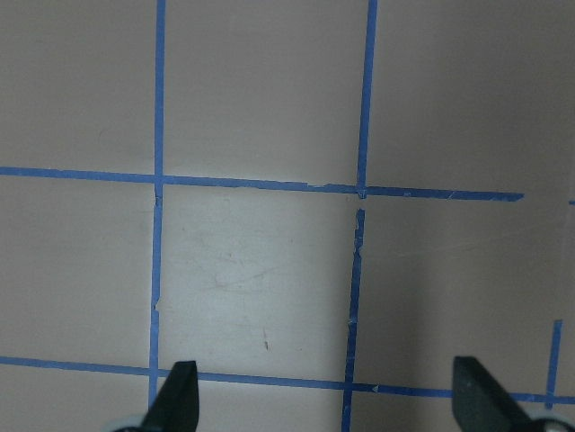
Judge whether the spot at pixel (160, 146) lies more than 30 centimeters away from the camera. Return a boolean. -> True
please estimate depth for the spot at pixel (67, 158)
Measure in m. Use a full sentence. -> Measured from the camera, the spot at pixel (67, 158) is 0.496 meters away.
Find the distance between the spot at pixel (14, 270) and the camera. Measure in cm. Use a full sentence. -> The spot at pixel (14, 270) has a depth from the camera of 51.2 centimeters.
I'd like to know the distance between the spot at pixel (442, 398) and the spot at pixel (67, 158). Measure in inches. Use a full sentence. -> In the real scene, the spot at pixel (442, 398) and the spot at pixel (67, 158) are separated by 21.1 inches, point to point.
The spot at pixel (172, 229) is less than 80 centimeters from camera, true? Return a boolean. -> True
